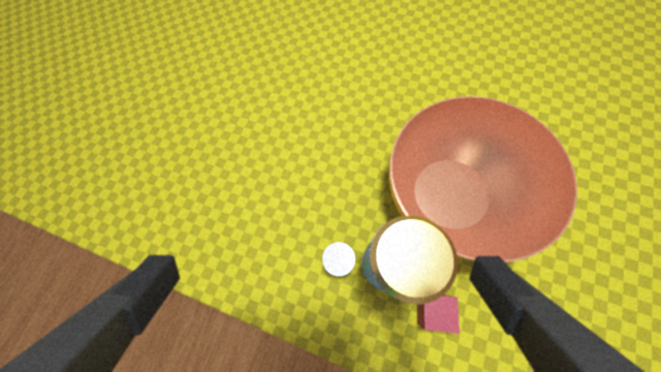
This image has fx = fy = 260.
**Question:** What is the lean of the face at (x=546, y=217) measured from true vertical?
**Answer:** 15°

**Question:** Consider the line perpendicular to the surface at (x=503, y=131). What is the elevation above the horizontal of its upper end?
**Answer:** 21°

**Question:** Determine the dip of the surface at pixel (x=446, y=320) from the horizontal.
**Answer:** 0°

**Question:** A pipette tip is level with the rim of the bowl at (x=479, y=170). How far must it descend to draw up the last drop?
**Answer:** 6.9 centimetres

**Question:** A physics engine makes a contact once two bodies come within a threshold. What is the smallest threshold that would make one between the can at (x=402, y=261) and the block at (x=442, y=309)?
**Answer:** 1.4 centimetres

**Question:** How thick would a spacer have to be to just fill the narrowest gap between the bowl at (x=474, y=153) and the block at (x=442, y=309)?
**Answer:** 3.8 centimetres

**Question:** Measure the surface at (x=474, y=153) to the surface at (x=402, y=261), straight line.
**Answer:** 20.7 centimetres

